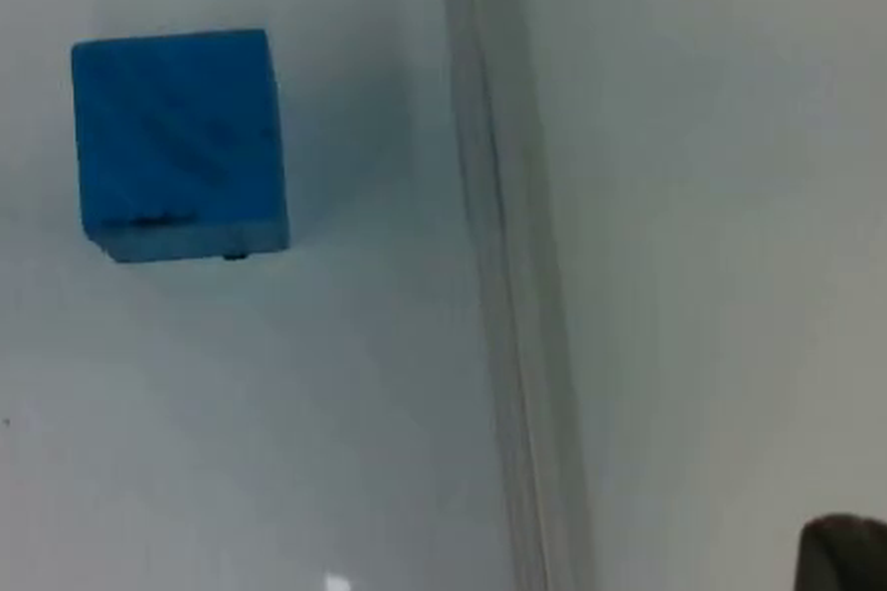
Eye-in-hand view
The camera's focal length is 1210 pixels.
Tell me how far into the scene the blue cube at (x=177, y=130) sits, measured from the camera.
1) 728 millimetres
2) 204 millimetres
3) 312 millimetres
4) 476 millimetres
3)
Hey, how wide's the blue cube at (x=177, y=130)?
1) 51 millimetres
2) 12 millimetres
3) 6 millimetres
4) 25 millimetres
1)
